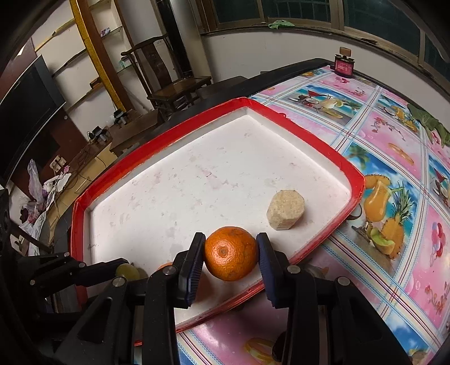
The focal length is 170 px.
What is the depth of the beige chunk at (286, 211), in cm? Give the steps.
Physical span ≈ 2.5 cm
Opposite edges: (272, 198), (297, 221)
Span in the image = √((297 − 272)² + (221 − 198)²) = 34 px
Distance = focal length × physical span ÷ span in the image = 170 × 2.5 ÷ 34 = 12.5 cm
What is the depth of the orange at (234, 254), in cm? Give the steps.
Physical span ≈ 3.3 cm
Opposite edges: (204, 254), (257, 254)
Span in the image = 257 − 204 = 53 px
Distance = focal length × physical span ÷ span in the image = 170 × 3.3 ÷ 53 = 10.6 cm
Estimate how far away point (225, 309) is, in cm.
9.0
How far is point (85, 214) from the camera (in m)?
0.187
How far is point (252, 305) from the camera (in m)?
0.113
